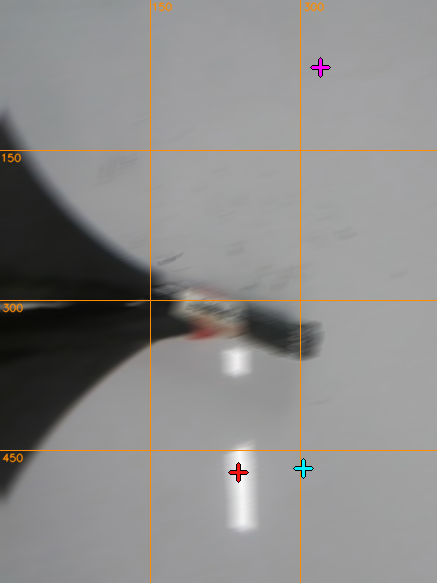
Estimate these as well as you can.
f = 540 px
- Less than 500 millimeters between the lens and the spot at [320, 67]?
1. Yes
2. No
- 1
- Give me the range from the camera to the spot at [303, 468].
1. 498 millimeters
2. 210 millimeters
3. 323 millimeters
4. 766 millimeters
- 3
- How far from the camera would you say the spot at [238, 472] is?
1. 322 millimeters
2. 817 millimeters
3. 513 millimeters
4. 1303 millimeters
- 1
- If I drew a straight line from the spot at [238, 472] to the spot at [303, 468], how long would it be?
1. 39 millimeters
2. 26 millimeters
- 1
